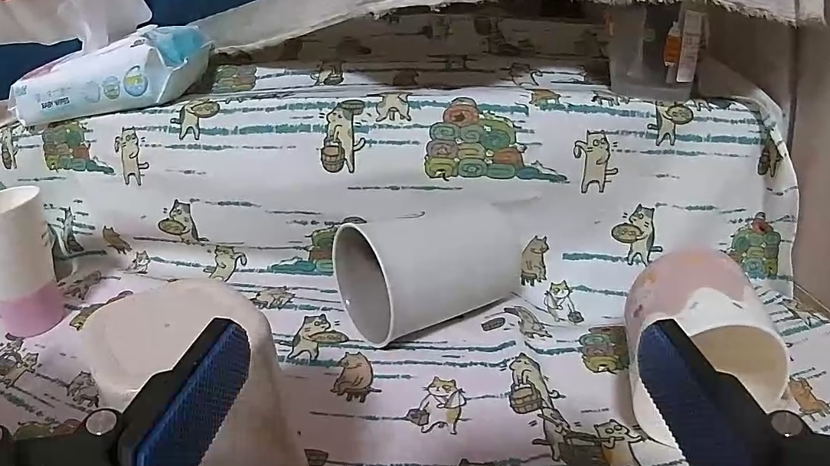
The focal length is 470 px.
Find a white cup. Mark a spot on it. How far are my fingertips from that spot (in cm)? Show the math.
Where the fingertips would meet: at (448, 314), depth ≈ 12.9 cm
White cup: at (404, 275), depth ≈ 26.5 cm
Forward = object depth - fingertip depth = 26.5 - 12.9 = 13.6 cm
Right of the fingertips ≈ -2.4 cm
Down from the fingertips ≈ 1.6 cm
Straight-line distance = sqrt(forward^2 + right^2 + down^2) = sqrt(13.6^2 + (-2.4)^2 + 1.6^2) = 13.9 cm
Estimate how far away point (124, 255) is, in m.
0.376
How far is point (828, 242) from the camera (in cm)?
30.0
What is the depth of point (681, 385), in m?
0.083
